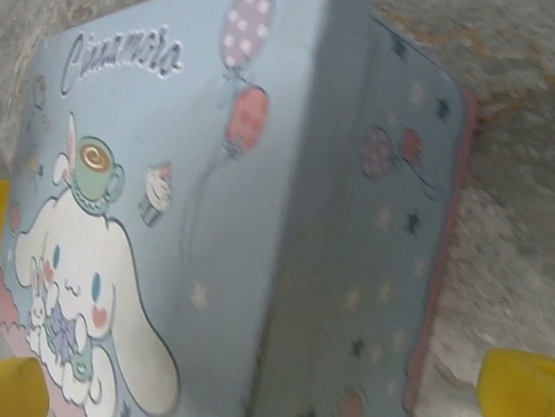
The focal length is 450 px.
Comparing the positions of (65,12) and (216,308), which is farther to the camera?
(65,12)

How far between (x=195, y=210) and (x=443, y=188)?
6.9 centimetres

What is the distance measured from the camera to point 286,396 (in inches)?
3.43

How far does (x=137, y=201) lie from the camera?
11.4 centimetres

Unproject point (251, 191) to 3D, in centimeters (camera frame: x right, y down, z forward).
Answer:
(-0.5, -0.3, 8.5)

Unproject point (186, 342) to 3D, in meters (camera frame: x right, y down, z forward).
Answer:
(-0.019, 0.028, 0.094)

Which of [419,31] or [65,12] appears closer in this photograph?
[419,31]

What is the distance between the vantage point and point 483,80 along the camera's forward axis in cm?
13.2

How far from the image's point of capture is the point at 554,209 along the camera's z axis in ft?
0.383

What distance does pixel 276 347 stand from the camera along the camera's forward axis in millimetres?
83

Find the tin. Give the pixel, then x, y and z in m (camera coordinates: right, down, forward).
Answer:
[233,216], at (-0.009, 0.002, 0.088)

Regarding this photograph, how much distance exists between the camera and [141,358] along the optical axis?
10.6cm

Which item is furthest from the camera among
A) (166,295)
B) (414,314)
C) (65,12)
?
(65,12)

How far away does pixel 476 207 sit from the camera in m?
0.130

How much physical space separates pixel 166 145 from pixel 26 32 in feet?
1.604

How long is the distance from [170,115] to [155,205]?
0.022 metres

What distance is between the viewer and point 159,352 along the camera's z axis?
0.330 feet

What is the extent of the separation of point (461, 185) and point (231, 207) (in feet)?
0.254
